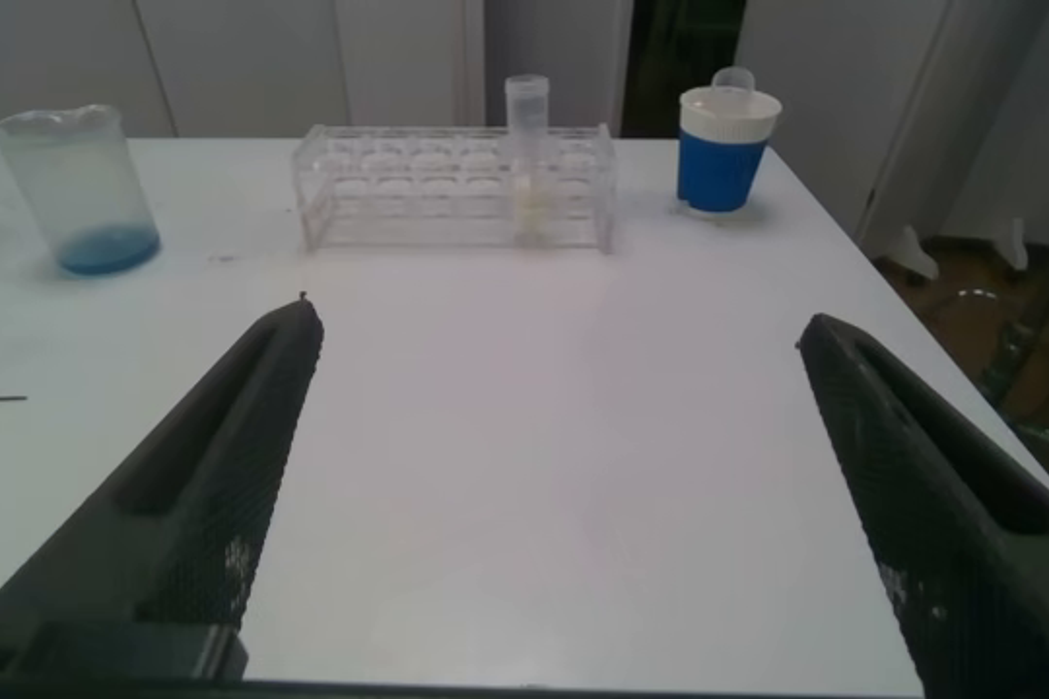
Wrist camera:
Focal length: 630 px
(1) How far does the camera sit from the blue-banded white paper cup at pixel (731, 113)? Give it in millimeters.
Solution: Roughly 482 millimeters.
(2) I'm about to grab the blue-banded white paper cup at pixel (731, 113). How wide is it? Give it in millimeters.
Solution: Roughly 65 millimeters.
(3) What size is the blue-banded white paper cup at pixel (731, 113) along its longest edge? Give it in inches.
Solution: Roughly 4.4 inches.
